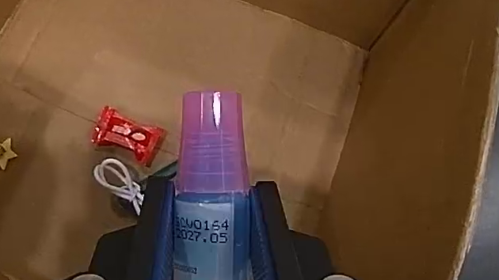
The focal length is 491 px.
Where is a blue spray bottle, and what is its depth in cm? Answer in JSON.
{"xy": [207, 226], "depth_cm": 11.0}
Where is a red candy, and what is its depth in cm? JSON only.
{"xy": [128, 133], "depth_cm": 32.8}
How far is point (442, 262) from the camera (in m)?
0.126
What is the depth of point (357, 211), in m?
0.243
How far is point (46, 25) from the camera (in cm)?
37.2
